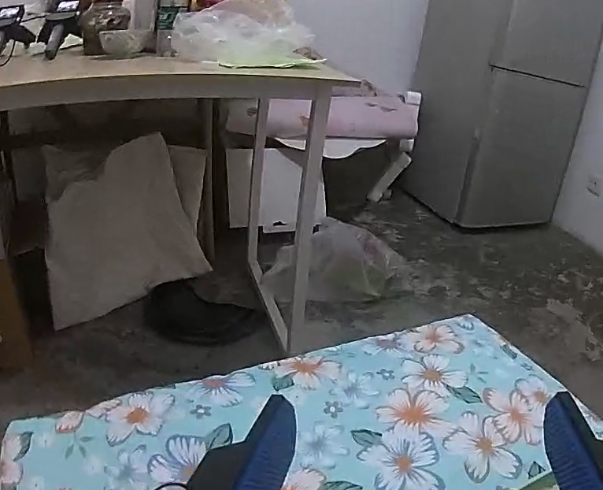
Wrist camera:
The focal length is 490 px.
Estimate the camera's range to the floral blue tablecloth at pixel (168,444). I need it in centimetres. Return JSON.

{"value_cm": 36.0}

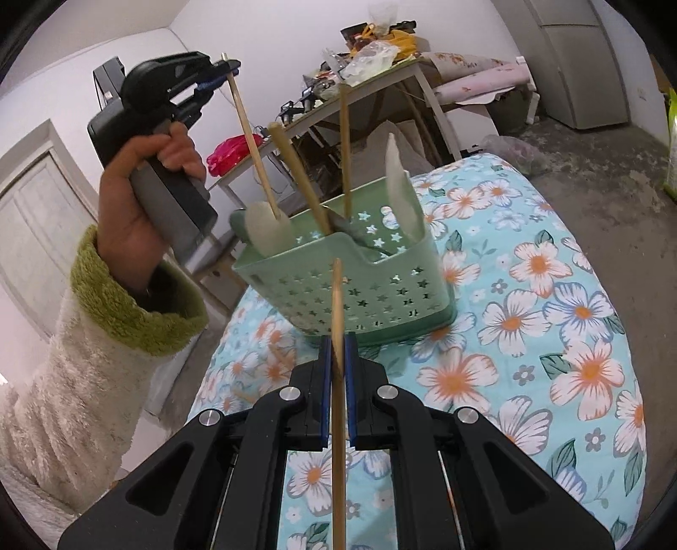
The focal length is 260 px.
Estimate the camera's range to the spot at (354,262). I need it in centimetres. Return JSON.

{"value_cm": 19.3}

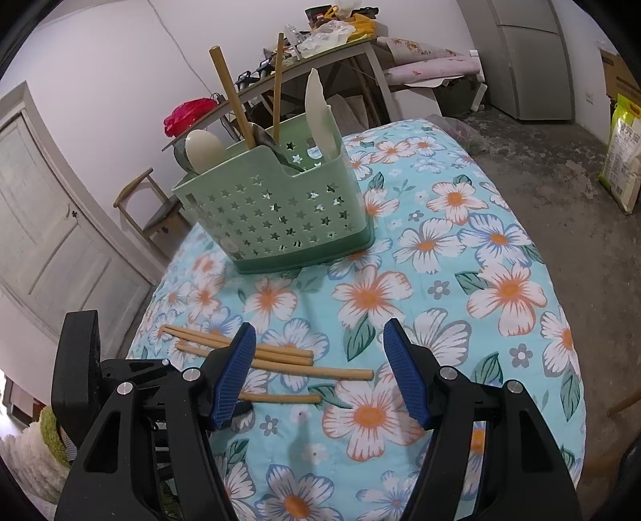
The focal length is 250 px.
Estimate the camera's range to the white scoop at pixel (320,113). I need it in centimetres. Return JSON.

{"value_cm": 16.7}

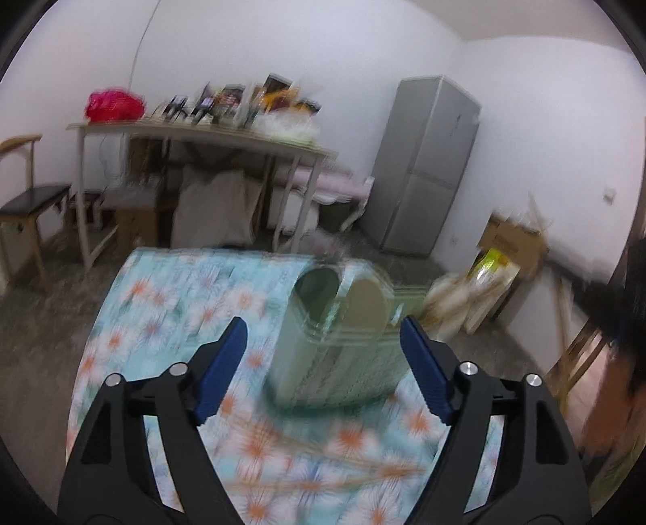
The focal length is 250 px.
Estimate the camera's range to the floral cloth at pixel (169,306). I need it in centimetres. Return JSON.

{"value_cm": 30.2}

